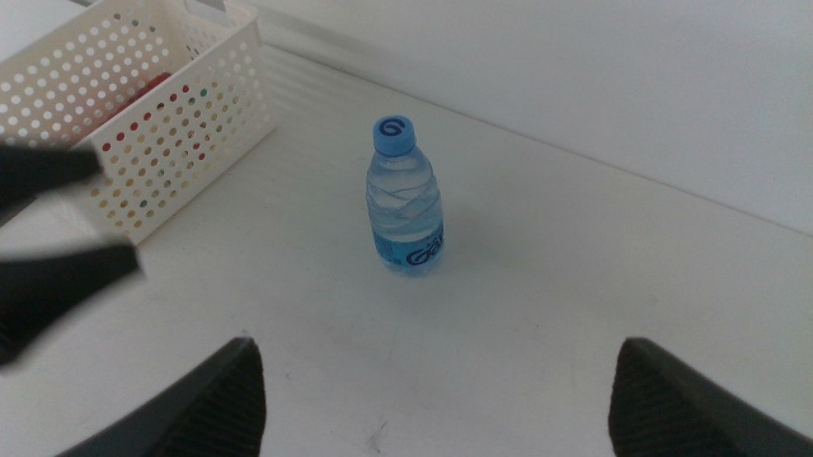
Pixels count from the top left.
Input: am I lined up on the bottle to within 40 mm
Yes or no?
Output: No
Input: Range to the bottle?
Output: 473 mm
